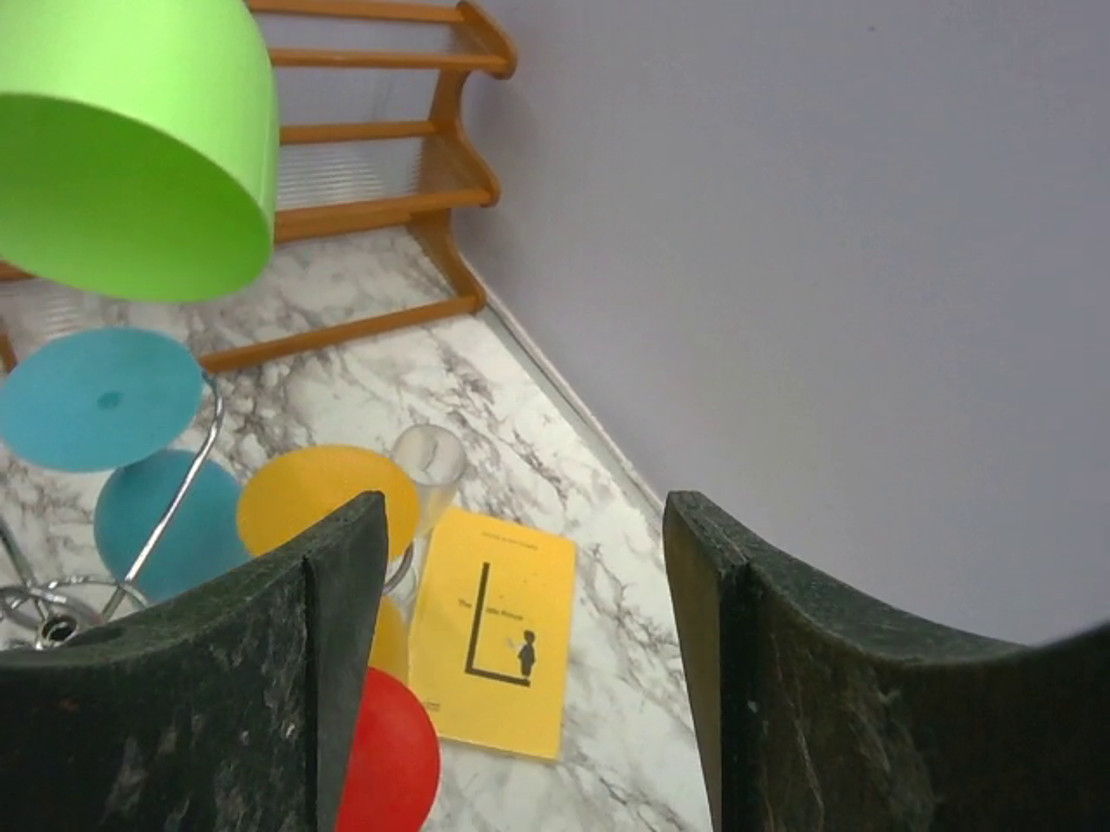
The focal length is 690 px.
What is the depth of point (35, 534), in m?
0.547
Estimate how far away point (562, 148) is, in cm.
74.7
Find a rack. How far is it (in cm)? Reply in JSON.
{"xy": [340, 186], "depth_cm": 83.0}
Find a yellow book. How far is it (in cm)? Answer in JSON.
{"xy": [491, 619], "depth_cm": 62.9}
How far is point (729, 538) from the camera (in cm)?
11.1
